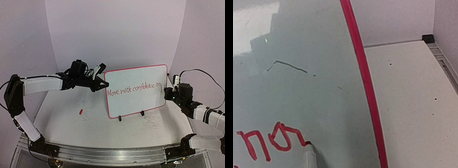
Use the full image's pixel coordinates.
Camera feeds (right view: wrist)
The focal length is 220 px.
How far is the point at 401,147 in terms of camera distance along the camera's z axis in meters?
0.31

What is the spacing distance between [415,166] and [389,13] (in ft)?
1.16

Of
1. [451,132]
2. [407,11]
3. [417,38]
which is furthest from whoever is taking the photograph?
[417,38]

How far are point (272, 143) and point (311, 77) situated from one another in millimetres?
57

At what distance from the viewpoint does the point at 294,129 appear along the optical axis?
0.15 metres

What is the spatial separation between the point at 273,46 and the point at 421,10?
0.46m

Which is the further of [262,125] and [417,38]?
[417,38]

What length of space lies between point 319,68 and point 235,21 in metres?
0.07

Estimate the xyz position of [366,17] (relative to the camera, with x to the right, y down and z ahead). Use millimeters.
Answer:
(52, -157, 507)

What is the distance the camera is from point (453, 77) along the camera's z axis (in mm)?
434

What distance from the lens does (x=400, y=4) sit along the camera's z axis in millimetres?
490

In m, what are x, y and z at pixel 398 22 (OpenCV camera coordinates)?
(0.132, -0.150, 0.521)

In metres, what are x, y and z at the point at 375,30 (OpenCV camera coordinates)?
(0.075, -0.130, 0.532)

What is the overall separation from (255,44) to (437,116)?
31.0 cm

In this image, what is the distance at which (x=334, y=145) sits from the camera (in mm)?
162

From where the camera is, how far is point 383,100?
38.7 centimetres

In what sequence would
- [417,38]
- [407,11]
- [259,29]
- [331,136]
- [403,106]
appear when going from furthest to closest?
[417,38]
[407,11]
[403,106]
[331,136]
[259,29]

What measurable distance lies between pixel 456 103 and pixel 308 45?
1.039 feet

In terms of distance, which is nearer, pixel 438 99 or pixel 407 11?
pixel 438 99

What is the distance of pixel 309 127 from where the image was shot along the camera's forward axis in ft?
0.51

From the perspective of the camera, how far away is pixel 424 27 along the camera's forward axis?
53.1cm

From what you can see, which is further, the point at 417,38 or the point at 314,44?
the point at 417,38

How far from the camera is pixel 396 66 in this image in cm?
45.2
